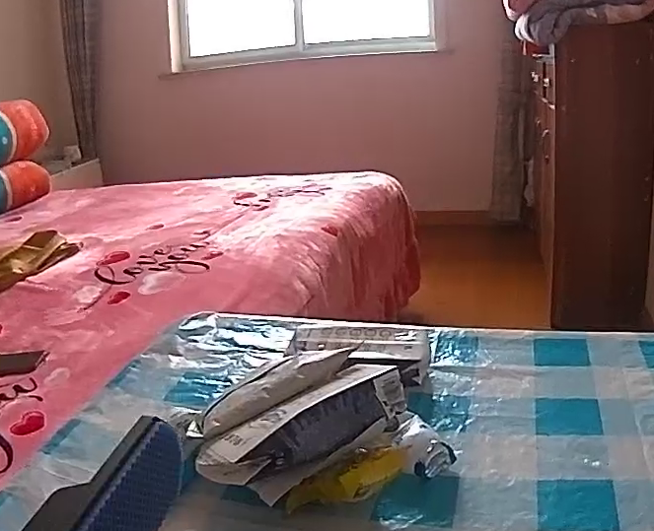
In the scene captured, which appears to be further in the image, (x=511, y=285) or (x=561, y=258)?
(x=511, y=285)

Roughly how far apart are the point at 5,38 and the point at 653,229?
10.421 feet

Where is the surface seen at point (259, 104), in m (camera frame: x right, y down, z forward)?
(-0.355, -0.807, 3.007)

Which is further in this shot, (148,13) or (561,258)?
(148,13)

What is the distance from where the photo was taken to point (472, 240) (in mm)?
2648

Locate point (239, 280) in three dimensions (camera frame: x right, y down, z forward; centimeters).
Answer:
(-15.9, 2.7, 109.3)

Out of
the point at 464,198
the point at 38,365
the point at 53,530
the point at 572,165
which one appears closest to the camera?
the point at 53,530

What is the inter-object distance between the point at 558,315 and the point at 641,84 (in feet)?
2.510

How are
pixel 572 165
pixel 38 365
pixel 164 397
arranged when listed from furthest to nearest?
pixel 572 165 > pixel 38 365 > pixel 164 397

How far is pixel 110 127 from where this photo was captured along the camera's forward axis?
3.245 metres

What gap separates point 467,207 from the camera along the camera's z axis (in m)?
2.886

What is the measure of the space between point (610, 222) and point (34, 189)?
2.137m

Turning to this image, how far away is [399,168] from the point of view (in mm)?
2918

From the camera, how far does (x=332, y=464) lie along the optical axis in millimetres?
368

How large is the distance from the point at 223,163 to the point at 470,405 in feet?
9.176

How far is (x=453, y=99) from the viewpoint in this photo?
2741 mm

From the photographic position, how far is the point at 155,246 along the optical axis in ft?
4.553

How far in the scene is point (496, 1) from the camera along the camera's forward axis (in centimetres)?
251.5

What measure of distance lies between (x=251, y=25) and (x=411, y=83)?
0.933m

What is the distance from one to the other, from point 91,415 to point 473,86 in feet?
8.300

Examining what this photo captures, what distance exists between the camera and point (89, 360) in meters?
0.875

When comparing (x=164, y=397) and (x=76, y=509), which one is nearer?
(x=76, y=509)

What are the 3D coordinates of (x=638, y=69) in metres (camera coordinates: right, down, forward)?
(0.868, -0.564, 1.497)
